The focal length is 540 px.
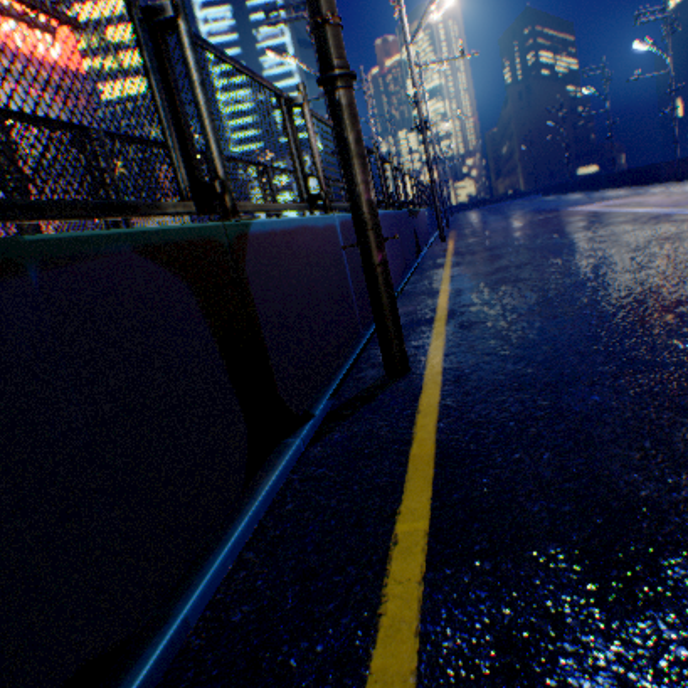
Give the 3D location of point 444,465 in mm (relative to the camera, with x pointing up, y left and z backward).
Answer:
(-589, -502, -2590)

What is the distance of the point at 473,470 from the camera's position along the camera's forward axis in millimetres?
2469

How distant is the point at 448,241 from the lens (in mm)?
19450

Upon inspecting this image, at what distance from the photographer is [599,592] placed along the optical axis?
1548mm

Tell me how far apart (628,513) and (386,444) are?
139cm

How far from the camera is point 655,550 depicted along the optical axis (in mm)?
1647

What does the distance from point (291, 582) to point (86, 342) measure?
43.1 inches

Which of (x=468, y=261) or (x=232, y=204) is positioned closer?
(x=232, y=204)

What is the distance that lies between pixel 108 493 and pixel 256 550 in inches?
27.7

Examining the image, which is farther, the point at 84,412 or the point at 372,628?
the point at 84,412

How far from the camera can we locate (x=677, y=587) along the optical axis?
1481mm

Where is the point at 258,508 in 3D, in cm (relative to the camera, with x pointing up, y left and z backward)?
(-75, 38, -253)

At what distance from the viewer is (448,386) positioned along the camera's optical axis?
12.2ft

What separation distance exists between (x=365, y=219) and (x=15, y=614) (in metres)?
3.16

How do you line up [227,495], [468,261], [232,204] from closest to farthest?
[227,495]
[232,204]
[468,261]

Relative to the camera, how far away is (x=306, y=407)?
3.75 metres

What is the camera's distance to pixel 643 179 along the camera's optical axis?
115 ft

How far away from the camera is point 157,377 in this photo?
86.2 inches

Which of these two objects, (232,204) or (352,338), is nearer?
(232,204)

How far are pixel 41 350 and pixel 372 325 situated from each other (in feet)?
15.3

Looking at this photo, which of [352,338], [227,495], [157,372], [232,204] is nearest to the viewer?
[157,372]

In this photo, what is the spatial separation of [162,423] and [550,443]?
1745 mm

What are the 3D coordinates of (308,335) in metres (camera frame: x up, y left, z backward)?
(0.07, 0.24, -4.09)
